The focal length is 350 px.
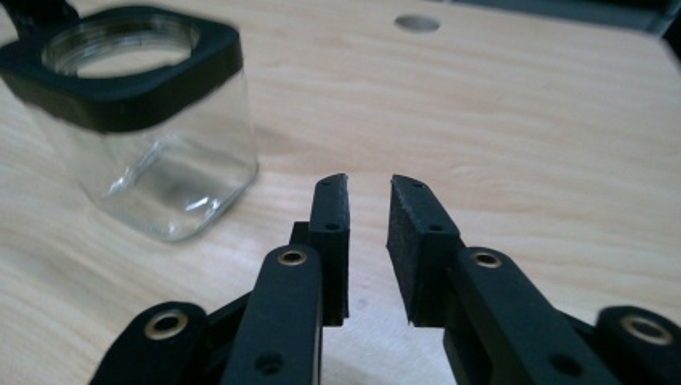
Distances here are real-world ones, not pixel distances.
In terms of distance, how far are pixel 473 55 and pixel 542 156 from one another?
13.9cm

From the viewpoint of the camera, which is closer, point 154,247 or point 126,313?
point 126,313

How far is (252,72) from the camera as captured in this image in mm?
278

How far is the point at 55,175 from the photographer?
7.62 inches

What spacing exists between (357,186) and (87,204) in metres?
0.142

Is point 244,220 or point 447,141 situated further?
point 447,141

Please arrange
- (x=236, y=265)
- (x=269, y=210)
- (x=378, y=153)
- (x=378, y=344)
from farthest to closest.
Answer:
(x=378, y=153) → (x=269, y=210) → (x=236, y=265) → (x=378, y=344)

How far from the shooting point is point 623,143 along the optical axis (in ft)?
0.751

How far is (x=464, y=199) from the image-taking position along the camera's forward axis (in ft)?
0.622

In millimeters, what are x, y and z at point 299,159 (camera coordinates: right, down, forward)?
(-24, -19, 209)

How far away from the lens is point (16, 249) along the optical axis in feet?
0.527

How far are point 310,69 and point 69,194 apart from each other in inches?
7.35

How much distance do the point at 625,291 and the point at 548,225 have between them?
4.2cm

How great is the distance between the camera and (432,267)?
2.98 inches

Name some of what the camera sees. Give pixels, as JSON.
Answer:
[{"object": "glass jar", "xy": [145, 121]}]

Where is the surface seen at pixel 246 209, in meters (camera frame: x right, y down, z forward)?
(-0.049, 0.009, 0.182)

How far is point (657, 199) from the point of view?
193mm

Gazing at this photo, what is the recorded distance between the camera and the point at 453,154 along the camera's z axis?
0.216 m
